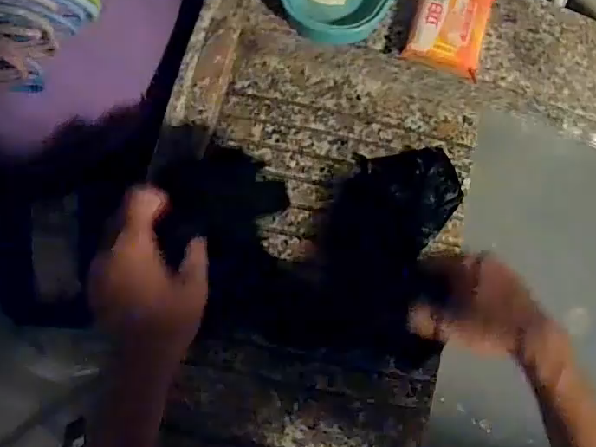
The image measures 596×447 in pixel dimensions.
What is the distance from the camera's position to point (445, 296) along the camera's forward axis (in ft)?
1.433

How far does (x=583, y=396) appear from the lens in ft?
1.111

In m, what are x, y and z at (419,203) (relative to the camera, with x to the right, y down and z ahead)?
(0.134, -0.024, 0.589)

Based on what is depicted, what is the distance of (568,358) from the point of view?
0.355 metres

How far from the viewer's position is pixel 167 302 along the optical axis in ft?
1.162

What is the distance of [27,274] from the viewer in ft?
1.999

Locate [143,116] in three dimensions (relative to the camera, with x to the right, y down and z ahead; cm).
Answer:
(-17.6, -12.6, 58.6)

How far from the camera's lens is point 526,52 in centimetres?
52.3

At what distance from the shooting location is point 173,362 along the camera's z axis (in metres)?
0.351

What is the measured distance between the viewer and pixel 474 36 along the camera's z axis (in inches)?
19.64

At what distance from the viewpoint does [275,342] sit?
0.543 meters
